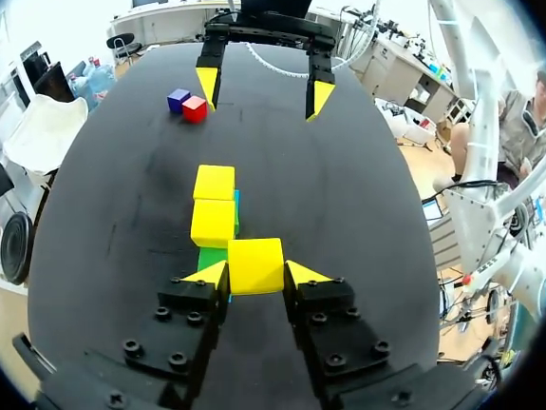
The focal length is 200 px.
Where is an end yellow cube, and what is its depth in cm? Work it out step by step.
Pixel: (214, 184)
Edges: (196, 181), (234, 183)
Size in pixels = √((234 - 196)² + (183 - 181)²) = 38 px
Actual size ≈ 3.1 cm
Distance = focal length × actual size / size in pixels = 200 × 3.1 / 38 = 16.3 cm
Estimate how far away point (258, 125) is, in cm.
32.4
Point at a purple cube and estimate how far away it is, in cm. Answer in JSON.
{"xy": [180, 95], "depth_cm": 30.2}
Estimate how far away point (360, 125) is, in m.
0.364
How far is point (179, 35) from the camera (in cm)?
224.2
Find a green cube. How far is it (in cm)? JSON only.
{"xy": [210, 255], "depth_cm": 15.4}
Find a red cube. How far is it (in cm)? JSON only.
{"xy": [195, 107], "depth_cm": 29.1}
